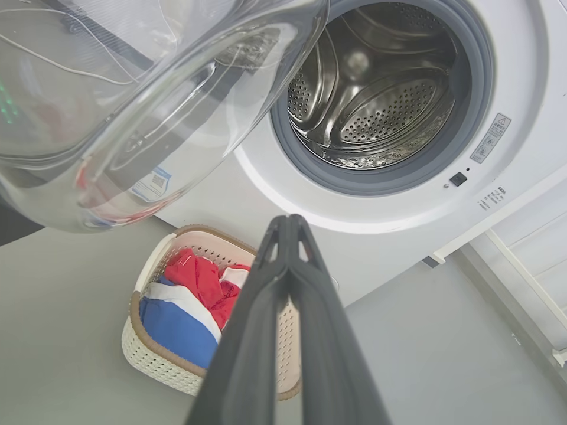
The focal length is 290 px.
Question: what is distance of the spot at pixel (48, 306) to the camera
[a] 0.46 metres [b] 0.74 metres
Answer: a

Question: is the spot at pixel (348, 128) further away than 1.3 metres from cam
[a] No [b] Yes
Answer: a

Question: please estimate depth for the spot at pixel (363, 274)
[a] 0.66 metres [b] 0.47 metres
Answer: a

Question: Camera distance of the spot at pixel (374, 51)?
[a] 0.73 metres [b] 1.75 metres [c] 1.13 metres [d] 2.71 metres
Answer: a

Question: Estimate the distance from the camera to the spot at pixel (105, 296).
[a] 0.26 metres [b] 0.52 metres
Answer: b

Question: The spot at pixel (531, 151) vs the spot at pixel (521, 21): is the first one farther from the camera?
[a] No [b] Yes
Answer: b

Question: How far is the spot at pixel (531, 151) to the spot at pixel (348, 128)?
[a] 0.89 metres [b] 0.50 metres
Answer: b

